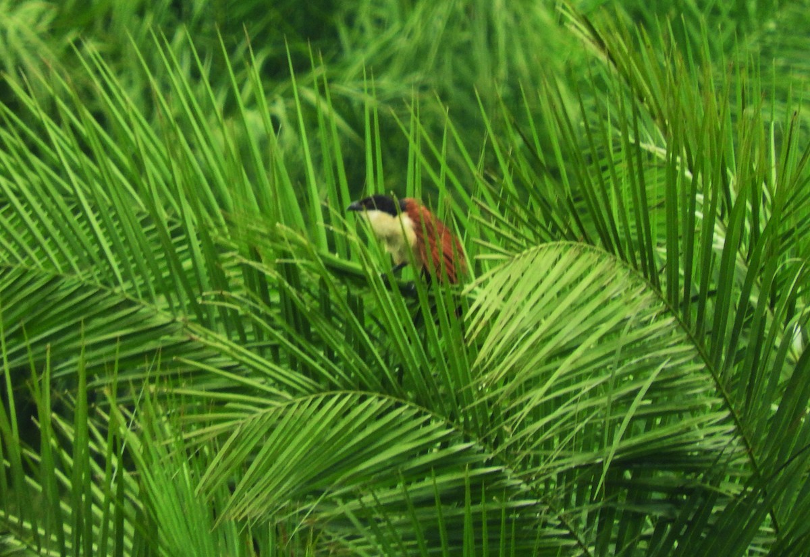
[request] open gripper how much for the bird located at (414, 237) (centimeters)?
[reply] Around 9.1 centimeters
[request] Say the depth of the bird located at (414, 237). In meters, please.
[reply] Around 2.318 meters
